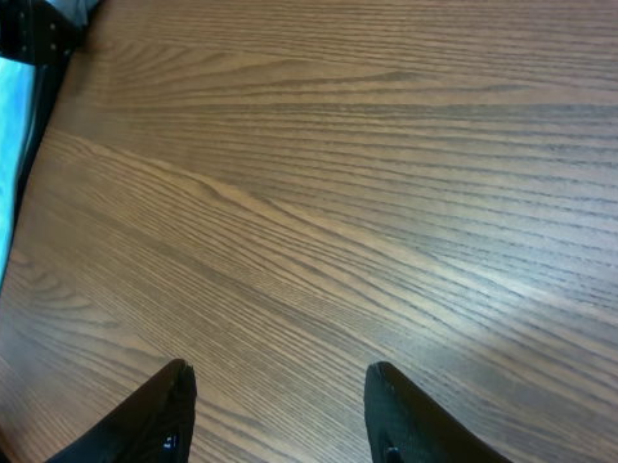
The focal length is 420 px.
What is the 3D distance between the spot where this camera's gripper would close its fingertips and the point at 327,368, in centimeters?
21.3

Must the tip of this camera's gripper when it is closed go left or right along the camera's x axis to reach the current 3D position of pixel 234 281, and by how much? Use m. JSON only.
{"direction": "left", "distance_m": 0.055}

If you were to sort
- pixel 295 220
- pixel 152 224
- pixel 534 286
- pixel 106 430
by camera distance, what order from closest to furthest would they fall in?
1. pixel 106 430
2. pixel 534 286
3. pixel 295 220
4. pixel 152 224

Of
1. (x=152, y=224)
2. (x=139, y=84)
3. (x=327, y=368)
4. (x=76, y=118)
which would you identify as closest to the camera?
(x=327, y=368)

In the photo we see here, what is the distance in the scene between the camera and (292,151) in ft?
1.12

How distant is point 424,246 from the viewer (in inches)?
11.17

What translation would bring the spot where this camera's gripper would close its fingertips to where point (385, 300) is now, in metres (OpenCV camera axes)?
(0.059, 0.012, 0.194)

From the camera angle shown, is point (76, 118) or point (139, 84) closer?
point (139, 84)

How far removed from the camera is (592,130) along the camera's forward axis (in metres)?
0.25

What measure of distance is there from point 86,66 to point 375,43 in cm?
37.1

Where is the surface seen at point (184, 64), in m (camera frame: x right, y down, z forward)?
(-0.127, -0.170, 0.415)

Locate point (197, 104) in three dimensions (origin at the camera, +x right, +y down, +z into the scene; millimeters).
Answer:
(-109, -123, 398)

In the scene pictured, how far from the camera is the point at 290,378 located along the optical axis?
30.8cm

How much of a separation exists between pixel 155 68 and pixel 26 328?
33.4cm

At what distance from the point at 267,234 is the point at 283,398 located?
125 millimetres

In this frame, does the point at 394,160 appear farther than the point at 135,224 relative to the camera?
No

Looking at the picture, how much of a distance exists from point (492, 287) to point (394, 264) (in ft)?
0.20

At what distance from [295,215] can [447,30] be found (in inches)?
6.76

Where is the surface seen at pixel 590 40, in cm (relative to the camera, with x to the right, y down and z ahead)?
(16.8, -11.5, 26.1)

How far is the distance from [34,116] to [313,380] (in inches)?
19.12

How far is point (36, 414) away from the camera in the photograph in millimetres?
430

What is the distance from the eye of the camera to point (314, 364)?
0.30 meters

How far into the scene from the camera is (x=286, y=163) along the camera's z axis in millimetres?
341

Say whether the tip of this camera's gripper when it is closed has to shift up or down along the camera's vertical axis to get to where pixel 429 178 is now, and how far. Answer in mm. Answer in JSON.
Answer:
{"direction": "up", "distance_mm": 71}

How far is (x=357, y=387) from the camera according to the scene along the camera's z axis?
0.29 m

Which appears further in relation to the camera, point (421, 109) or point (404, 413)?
point (421, 109)

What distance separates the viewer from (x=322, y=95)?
0.34 metres
